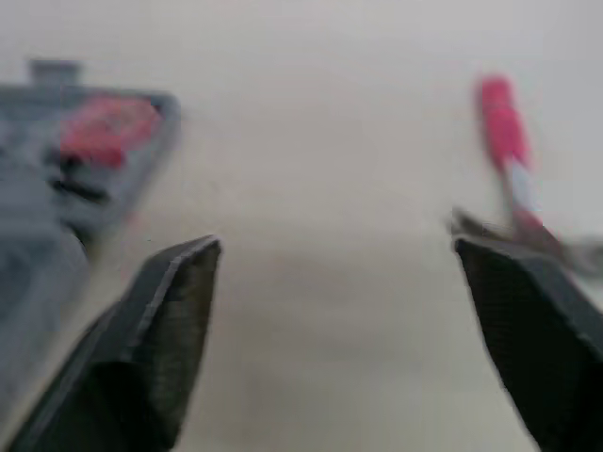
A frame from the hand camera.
Depth reading at the spot at x=527, y=425?
Options: 7.1 cm | 10.3 cm
-> 7.1 cm
Distance of the spot at x=457, y=242 from camera < 4.4 cm?
Options: No | Yes
-> No
For this image, determine the depth of the spot at x=491, y=335.
Options: 8.3 cm | 3.9 cm
-> 8.3 cm
